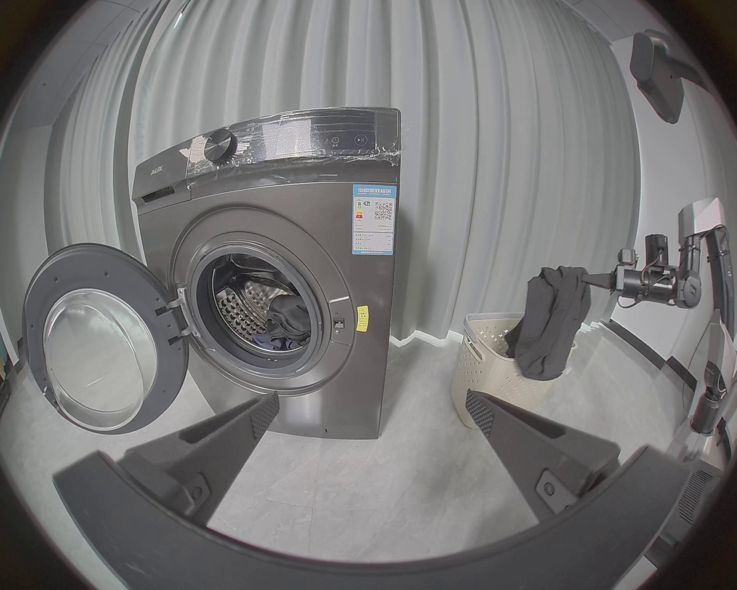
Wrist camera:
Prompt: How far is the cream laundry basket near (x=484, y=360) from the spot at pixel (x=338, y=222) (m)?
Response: 0.53 m

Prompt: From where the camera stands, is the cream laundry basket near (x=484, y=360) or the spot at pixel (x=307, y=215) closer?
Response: the spot at pixel (x=307, y=215)

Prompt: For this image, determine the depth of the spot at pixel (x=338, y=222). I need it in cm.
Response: 30 cm

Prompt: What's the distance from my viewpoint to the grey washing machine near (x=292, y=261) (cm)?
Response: 34 cm

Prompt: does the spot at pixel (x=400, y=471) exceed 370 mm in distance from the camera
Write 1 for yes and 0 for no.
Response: 1

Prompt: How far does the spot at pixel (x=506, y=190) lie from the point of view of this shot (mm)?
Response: 762 mm

